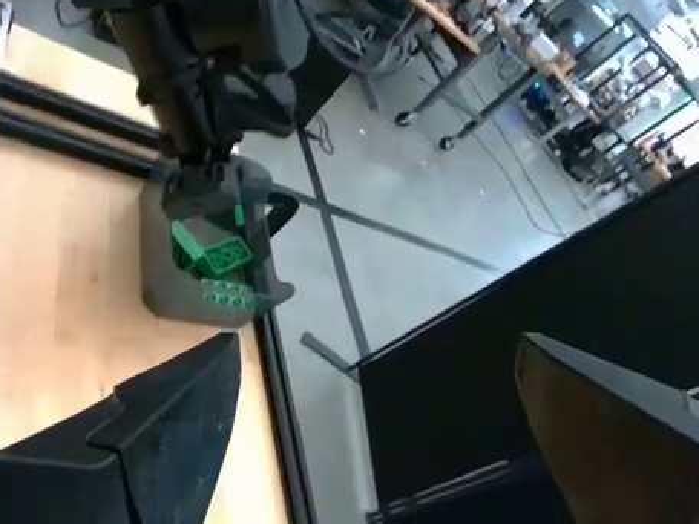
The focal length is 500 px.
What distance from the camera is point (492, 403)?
1398 mm

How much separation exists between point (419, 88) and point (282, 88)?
3973 mm

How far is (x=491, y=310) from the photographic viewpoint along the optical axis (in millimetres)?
1503

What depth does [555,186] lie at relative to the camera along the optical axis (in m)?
5.147

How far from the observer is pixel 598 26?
14.262 ft

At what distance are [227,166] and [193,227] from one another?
22.3cm

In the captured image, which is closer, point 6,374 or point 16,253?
point 6,374

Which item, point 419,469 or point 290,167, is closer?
point 419,469

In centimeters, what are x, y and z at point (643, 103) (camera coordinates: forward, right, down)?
(461.4, 270.1, -146.3)

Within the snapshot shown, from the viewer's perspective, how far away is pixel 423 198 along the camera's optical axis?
321.2 centimetres

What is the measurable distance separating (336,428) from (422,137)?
2.733 metres

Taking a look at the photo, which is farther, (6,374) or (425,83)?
(425,83)

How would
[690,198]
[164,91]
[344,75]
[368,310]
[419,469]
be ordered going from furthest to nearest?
[344,75] > [368,310] > [419,469] > [690,198] > [164,91]

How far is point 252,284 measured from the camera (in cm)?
57.7

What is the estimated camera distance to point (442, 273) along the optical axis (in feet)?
9.216

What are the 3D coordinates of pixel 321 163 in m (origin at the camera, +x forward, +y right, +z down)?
(2.591, -0.150, -0.516)

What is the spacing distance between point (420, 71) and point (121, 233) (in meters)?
3.995

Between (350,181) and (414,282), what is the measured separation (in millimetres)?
646

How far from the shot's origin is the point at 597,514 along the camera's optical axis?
8.0 cm

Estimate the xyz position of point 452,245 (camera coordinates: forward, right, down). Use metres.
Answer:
(3.105, 0.640, -0.100)

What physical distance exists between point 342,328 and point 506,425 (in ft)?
2.582

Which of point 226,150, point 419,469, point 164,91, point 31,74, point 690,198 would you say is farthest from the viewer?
point 419,469

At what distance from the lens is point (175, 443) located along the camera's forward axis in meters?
0.070
